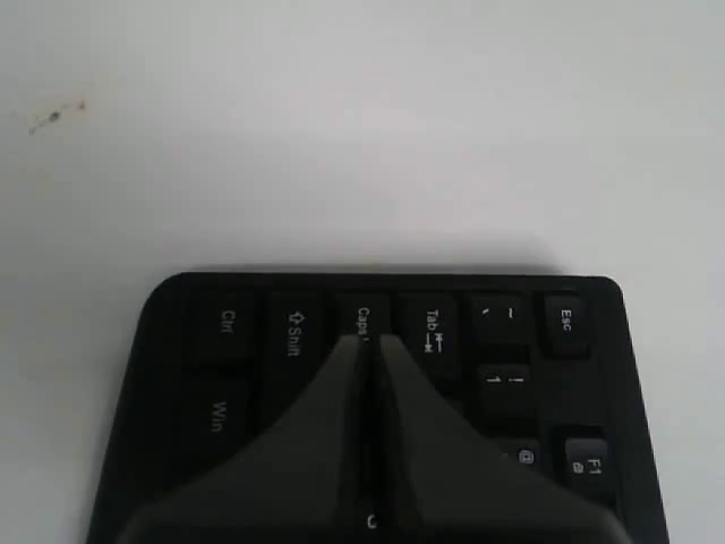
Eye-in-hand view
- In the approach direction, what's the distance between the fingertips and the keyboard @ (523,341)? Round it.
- 0.03 m
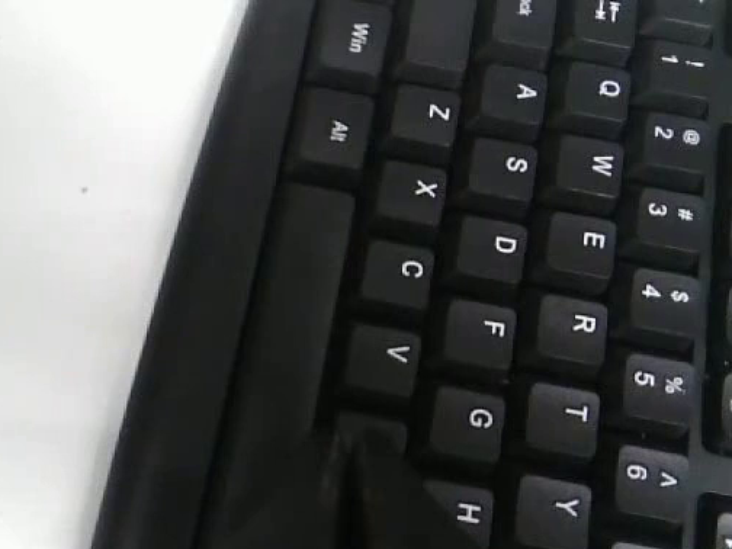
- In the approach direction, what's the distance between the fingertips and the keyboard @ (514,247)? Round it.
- 0.05 m
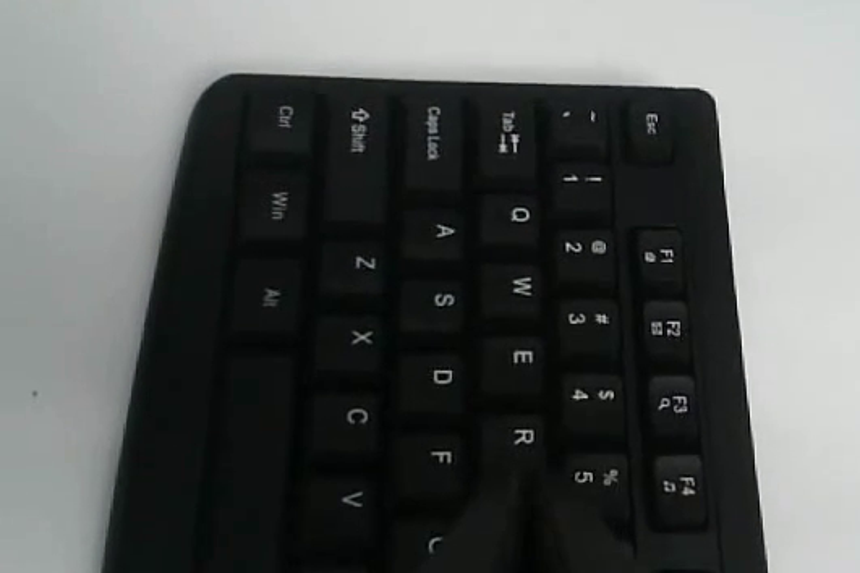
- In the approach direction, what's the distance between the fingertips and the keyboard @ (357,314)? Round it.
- 0.08 m
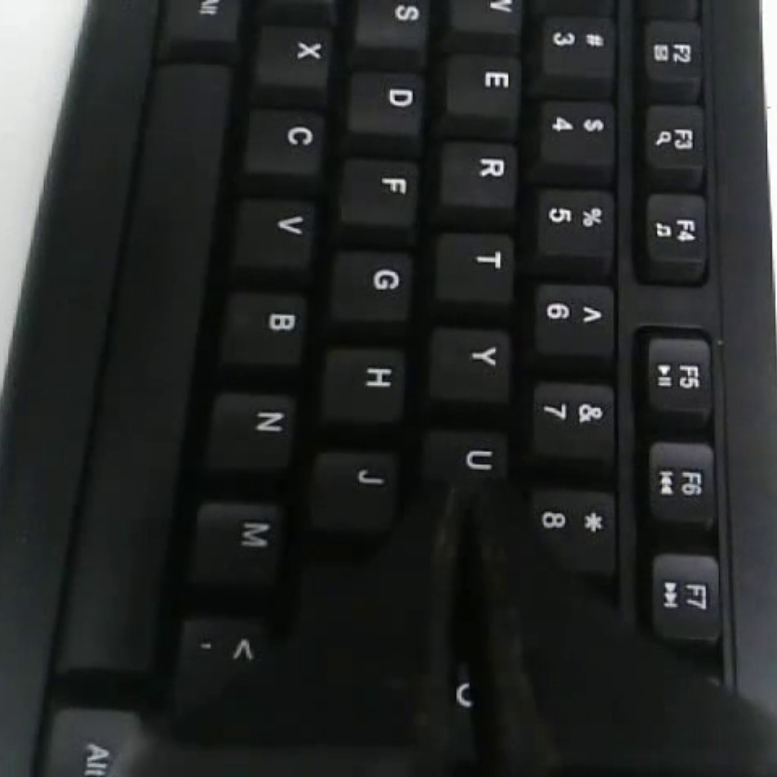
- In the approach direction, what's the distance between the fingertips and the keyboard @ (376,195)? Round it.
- 0.05 m
